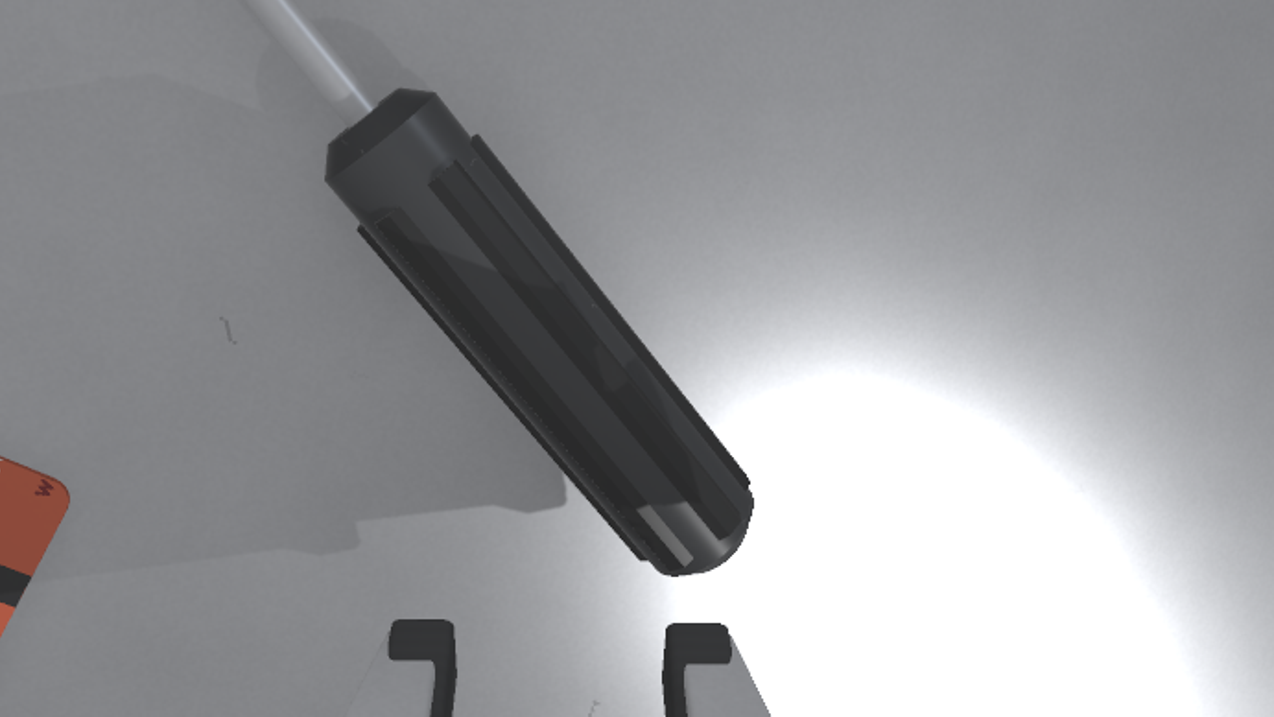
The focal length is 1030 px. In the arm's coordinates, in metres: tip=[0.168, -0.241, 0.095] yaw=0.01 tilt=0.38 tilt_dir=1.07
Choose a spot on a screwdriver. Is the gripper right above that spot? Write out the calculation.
Screwdriver: at (495, 275)
Where the gripper would land: (532, 569)
Offset right in the image ≈ -0.008 m
Offset up in the image ≈ 0.047 m
Image right, in the arm's axes = (cos(yaw), sin(yaw)) = (cos(0.01), sin(0.01)) = (1.000, 0.010)
Image up, in the arm's axes = (-sin(yaw), cos(yaw)) = (-0.010, 1.000)
Move = offset right * image right + offset up * image up = -0.008 * (1.000, 0.010) + 0.047 * (-0.010, 1.000) = (-0.008, 0.047) m
Goal = tip + move = (0.168, -0.241) + (-0.008, 0.047) = (0.160, -0.194) m
Distance to move = sqrt((-0.008)^2 + 0.047^2) = 0.048 m
Lined up (within 0.02 m)? 0.048 >= 0.02, so no
